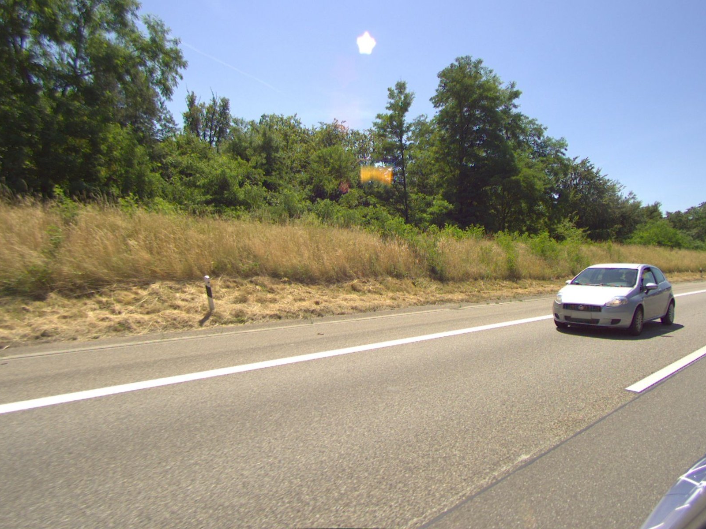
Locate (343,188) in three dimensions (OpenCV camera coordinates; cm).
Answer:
(-76, -619, 3666)

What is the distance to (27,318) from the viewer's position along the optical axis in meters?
8.10

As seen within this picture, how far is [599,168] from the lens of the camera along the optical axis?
77.5 meters

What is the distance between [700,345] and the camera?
7.82m

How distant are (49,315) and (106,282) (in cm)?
169

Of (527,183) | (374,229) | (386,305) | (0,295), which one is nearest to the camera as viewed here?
(0,295)

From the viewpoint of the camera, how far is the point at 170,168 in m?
30.8

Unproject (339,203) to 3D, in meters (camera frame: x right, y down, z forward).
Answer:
(-1.17, -4.81, 36.03)

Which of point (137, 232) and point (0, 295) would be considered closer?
point (0, 295)

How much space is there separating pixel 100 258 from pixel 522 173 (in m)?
33.0

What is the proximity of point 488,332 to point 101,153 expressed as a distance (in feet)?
78.4

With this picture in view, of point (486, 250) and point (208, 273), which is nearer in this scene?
point (208, 273)

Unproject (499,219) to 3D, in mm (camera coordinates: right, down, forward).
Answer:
(13479, -3993, 40540)

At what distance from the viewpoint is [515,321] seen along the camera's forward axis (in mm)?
11472

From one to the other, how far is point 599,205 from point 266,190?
6533 centimetres

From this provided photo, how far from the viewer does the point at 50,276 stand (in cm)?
937

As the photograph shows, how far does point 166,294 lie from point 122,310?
1.18 m

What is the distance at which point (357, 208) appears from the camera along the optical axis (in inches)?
1377

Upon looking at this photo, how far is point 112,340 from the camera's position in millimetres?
7935

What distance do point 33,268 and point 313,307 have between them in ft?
21.2

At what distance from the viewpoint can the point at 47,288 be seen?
9236 mm

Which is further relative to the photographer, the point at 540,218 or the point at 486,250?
the point at 540,218

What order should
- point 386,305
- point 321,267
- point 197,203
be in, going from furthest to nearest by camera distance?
point 197,203 → point 321,267 → point 386,305
